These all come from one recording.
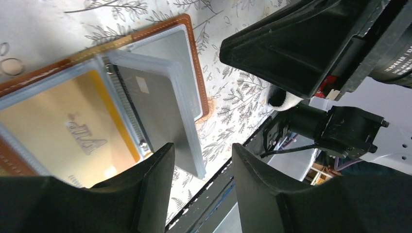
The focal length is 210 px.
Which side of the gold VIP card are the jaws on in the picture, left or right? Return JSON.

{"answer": "right"}

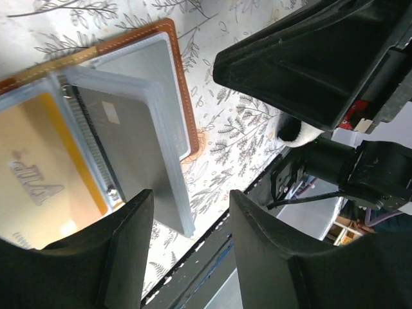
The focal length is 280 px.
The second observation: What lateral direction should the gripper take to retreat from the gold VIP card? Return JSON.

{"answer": "right"}

